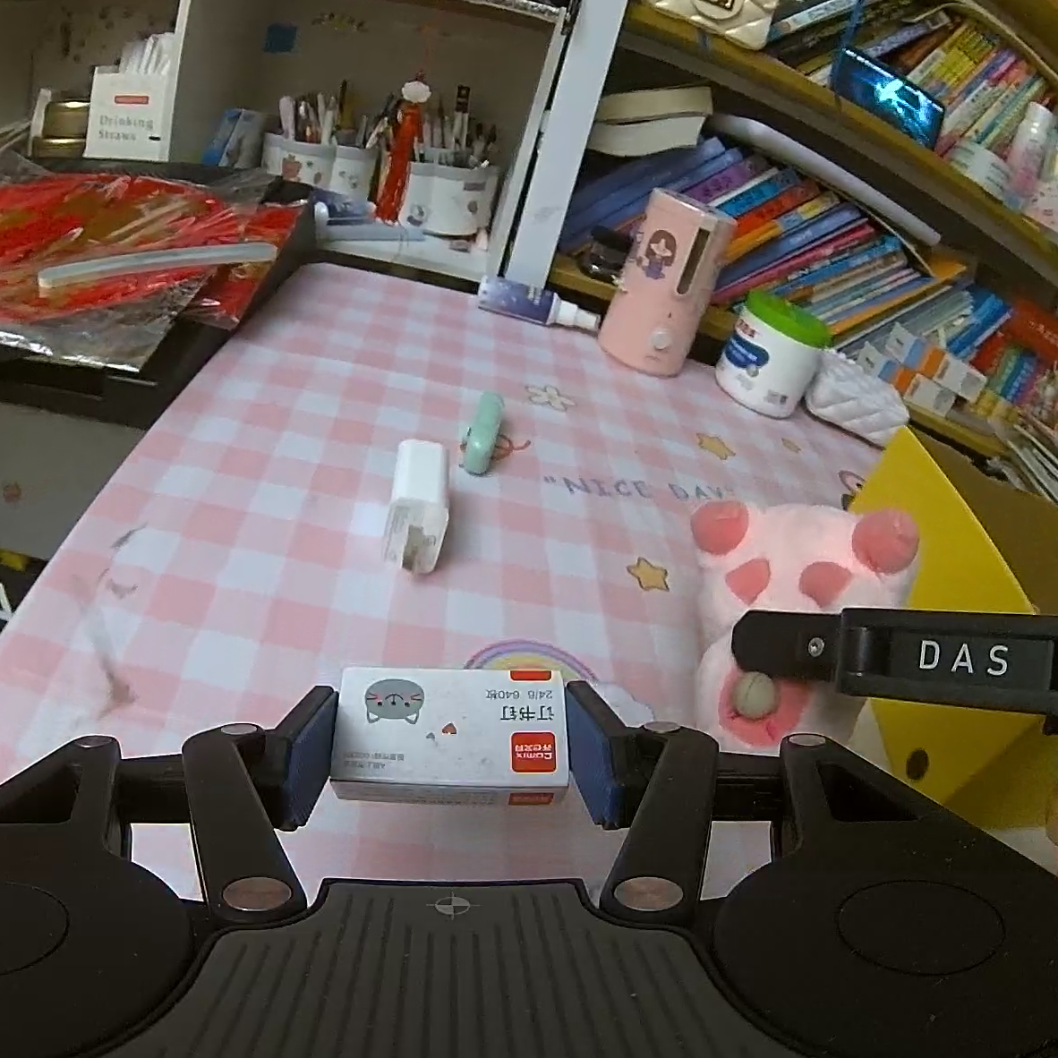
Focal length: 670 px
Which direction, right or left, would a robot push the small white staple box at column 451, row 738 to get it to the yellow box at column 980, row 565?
right
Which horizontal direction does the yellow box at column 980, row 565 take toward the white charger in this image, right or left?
left
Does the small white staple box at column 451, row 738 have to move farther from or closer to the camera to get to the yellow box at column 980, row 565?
farther
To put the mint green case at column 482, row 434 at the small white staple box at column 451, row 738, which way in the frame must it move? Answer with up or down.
down
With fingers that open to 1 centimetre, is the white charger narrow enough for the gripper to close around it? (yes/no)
no
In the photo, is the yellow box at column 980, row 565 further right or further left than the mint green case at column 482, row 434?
right
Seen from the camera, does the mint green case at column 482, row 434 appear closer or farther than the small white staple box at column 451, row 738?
farther
